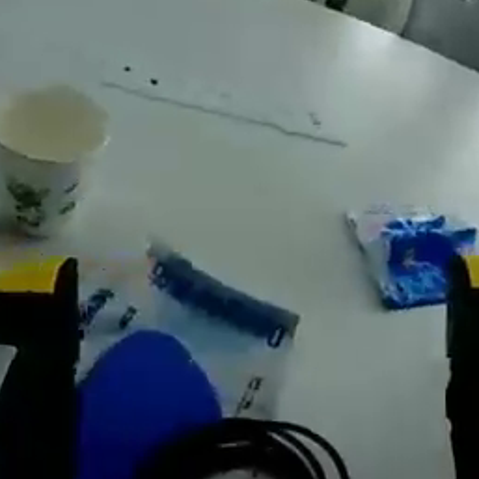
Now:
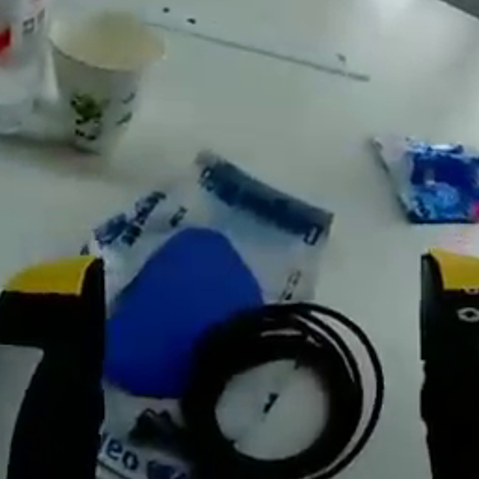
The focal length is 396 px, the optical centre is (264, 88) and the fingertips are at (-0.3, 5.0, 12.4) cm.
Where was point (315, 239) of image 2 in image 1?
[279, 341]
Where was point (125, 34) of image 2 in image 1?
[63, 119]
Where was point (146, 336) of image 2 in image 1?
[97, 441]
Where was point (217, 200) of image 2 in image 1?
[169, 299]
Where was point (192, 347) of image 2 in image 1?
[145, 457]
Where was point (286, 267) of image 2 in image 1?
[245, 372]
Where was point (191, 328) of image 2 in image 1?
[143, 437]
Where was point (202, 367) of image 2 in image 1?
[154, 478]
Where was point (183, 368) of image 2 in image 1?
[136, 477]
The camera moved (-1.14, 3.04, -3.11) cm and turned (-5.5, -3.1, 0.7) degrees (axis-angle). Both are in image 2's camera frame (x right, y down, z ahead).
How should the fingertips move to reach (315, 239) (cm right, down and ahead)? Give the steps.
Same point in image 1: (279, 341)
Lens distortion: too large to triangulate
Estimated depth ≈ 24.5 cm
Right of the camera ≈ 3.4 cm
Down from the camera ≈ 10.0 cm
Offset = (right, down, depth) - fingertips = (3.4, 10.0, 24.5) - (-0.3, 5.0, 12.4) = (3.7, 5.0, 12.1) cm
Between the fingers? no
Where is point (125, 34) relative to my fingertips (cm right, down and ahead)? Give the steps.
Same point in image 1: (63, 119)
Lens distortion: too large to triangulate
Estimated depth ≈ 25.0 cm
Right of the camera ≈ -9.2 cm
Down from the camera ≈ -3.6 cm
Offset = (right, down, depth) - fingertips = (-9.2, -3.6, 25.0) - (-0.3, 5.0, 12.4) = (-8.9, -8.6, 12.6) cm
Between the fingers? no
